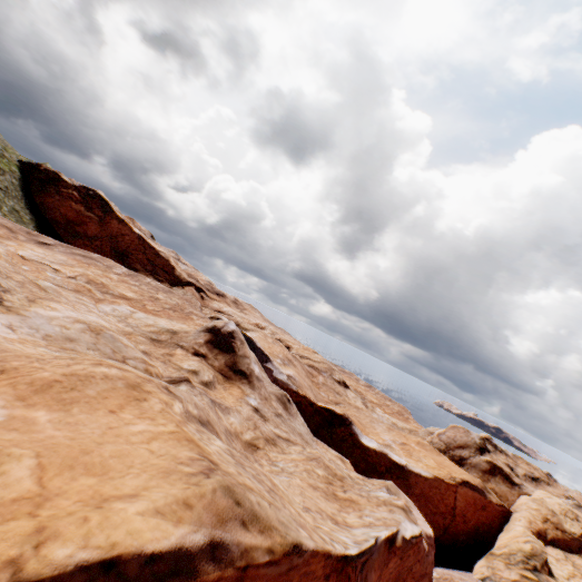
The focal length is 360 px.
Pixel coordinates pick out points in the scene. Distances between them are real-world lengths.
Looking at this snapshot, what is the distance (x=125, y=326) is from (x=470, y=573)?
27.6 meters

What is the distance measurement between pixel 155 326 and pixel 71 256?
12913 mm

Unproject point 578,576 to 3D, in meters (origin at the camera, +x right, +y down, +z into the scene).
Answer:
(19.70, 19.63, 25.55)

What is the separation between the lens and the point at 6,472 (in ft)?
18.2

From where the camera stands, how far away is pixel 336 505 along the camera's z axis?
1312 cm

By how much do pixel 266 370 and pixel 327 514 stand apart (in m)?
19.6

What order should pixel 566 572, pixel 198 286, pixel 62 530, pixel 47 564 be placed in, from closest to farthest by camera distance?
pixel 47 564
pixel 62 530
pixel 566 572
pixel 198 286

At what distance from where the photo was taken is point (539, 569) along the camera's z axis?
78.6 ft

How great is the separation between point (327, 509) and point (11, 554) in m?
9.94

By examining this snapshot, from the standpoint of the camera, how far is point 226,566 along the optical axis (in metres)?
5.73

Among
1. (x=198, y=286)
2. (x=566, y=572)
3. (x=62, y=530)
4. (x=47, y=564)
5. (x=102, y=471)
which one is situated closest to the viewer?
(x=47, y=564)

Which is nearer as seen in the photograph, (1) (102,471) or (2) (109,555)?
(2) (109,555)

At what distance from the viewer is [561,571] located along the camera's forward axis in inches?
1006

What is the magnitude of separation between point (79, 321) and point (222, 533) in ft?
39.4

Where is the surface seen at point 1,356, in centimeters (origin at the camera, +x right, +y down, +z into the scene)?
(-720, 163, 873)

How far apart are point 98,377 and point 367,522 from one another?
10.2 m

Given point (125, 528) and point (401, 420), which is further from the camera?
point (401, 420)

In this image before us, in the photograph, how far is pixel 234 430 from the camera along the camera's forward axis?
52.7 ft

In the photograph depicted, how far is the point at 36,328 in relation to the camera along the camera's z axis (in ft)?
40.8

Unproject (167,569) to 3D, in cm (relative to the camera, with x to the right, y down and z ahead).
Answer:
(-170, 383, 497)

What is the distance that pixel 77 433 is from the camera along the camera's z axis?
22.6 feet

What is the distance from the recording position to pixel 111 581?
4.38 metres

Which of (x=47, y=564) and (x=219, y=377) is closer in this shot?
(x=47, y=564)
